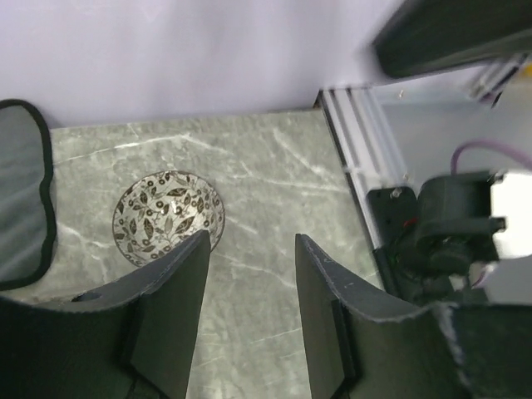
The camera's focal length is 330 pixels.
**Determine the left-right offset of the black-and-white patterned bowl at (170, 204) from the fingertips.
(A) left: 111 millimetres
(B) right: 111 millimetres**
(A) left: 111 millimetres

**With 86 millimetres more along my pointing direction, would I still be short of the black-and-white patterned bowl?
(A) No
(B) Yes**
(B) Yes

